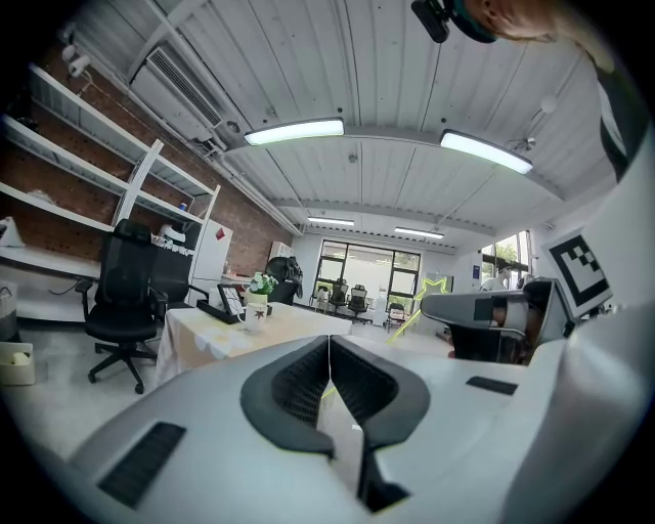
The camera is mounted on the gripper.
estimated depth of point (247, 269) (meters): 3.49
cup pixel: (250, 317)
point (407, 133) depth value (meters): 1.33
